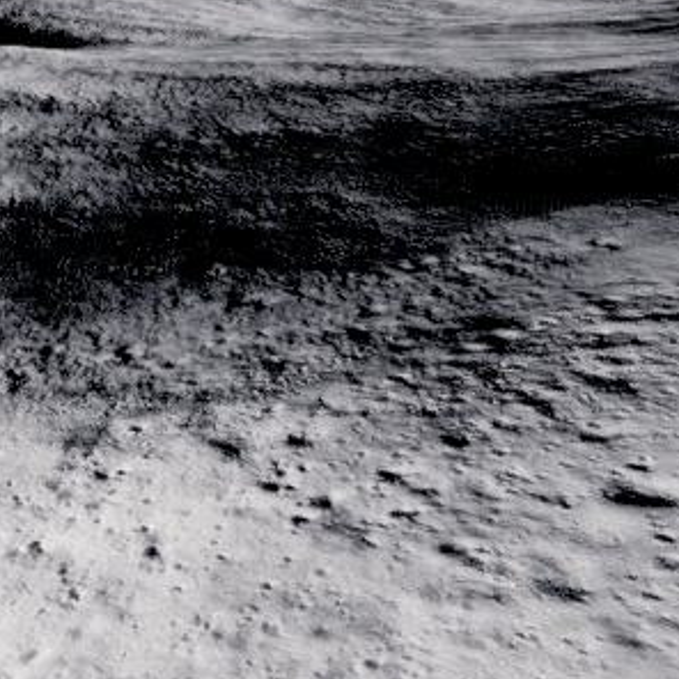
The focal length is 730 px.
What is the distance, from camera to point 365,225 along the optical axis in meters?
45.9

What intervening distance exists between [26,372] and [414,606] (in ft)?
91.3

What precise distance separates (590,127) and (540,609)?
4816cm

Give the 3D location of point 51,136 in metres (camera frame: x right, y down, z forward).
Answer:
(-27.07, -19.82, 71.85)

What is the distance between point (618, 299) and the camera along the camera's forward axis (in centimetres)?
2665

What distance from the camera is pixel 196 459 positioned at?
22.2 metres

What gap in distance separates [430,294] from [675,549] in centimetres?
2165

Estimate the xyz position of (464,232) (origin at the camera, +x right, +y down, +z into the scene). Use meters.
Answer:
(7.31, -6.23, 41.43)

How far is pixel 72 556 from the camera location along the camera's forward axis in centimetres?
1747

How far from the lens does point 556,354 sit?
23324mm

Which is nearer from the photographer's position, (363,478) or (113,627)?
(113,627)

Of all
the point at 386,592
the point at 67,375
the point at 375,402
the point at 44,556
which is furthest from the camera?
the point at 67,375

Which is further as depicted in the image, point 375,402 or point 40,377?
point 40,377

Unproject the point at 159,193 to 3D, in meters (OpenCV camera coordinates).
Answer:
(-13.68, -11.65, 58.23)

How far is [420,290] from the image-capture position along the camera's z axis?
34.3 metres

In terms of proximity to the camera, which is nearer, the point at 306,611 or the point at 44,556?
the point at 306,611

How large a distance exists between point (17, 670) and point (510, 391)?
13.2 m

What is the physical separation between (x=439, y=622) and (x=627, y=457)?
6194 millimetres

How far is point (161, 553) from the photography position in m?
16.8

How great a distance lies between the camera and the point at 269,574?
589 inches

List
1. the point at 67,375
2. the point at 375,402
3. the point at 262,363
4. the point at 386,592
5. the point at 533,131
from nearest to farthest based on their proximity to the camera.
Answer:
the point at 386,592, the point at 375,402, the point at 262,363, the point at 67,375, the point at 533,131

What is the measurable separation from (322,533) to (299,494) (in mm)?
2328

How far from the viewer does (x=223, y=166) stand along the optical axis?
6198 centimetres
